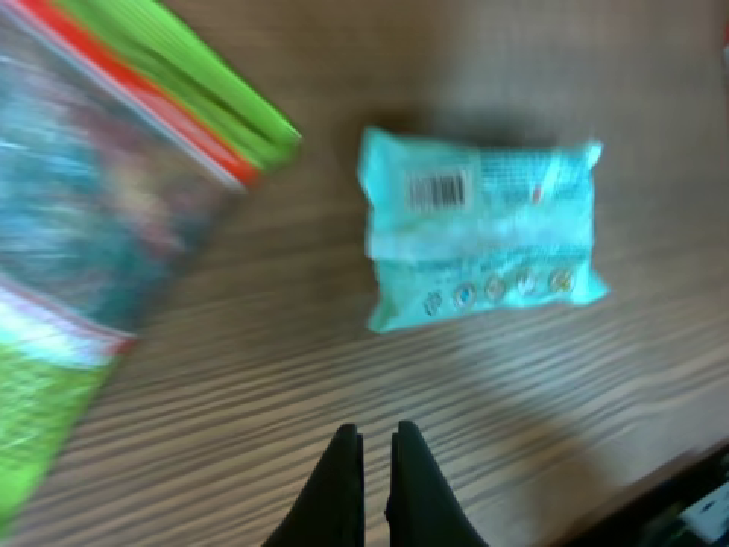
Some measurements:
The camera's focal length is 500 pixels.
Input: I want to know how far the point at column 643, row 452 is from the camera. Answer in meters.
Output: I'd estimate 0.379 meters.
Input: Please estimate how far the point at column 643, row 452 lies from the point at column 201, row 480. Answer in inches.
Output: 13.3 inches or so.
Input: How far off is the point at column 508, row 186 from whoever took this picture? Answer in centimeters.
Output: It's roughly 21.2 centimeters from the lens.
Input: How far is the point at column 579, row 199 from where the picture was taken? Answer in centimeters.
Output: 23.1 centimeters from the camera.
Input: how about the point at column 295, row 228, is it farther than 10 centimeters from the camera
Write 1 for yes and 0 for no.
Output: 1
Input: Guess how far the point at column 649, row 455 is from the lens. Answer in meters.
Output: The depth is 0.386 meters.
